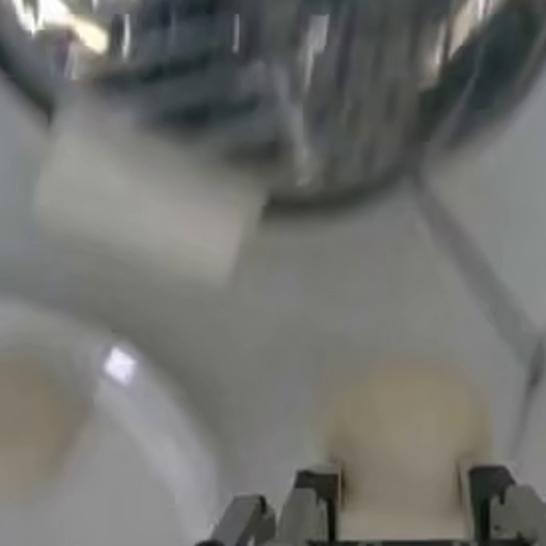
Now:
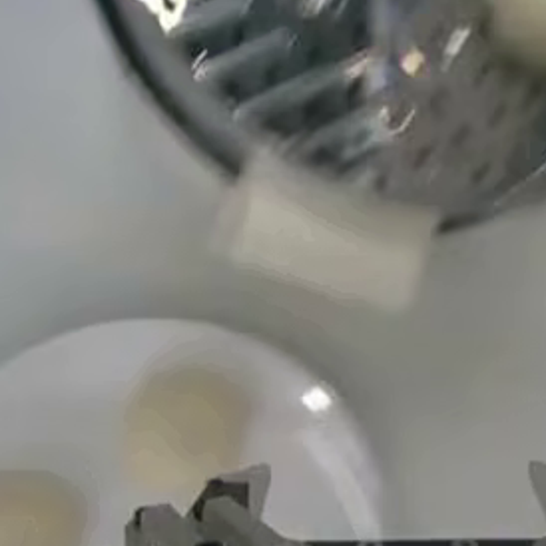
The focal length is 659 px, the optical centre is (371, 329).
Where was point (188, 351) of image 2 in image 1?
[15, 340]
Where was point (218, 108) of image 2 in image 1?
[49, 70]
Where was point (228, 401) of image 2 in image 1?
[55, 399]
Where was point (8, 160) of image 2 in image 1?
out of view
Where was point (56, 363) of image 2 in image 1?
out of view
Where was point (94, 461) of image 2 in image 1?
out of view
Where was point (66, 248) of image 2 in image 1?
out of view
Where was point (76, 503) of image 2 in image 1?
out of view
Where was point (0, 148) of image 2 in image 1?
out of view
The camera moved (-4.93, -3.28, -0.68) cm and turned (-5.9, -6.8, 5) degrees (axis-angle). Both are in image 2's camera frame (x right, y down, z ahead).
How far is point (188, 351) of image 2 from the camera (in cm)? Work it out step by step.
Match in image 1: (15, 340)
Lens distortion: small
Without the rotation = (15, 340) rotated by (5.9, 6.8, -5) degrees = (109, 299)
Parallax in x = 109 - 188 = -79 px
Pixels from centre = 109 - 371 = -262 px
Depth = (focal length * move right - pixels from centre * move ahead) / parallax = (659 * (-4.93) - (-262) * (-0.68)) / (-79) = (-3248.87 - 178.16) / (-79) = -3427.03 / (-79) = 43.4 cm
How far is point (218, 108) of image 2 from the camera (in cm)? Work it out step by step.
Match in image 1: (49, 70)
Lens distortion: small
Without the rotation = (49, 70) rotated by (5.9, 6.8, -5) degrees = (106, 30)
Parallax in x = 106 - 218 = -112 px
Pixels from centre = 106 - 371 = -265 px
Depth = (focal length * move right - pixels from centre * move ahead) / parallax = (659 * (-4.93) - (-265) * (-0.68)) / (-112) = (-3248.87 - 180.2) / (-112) = -3429.07 / (-112) = 30.6 cm
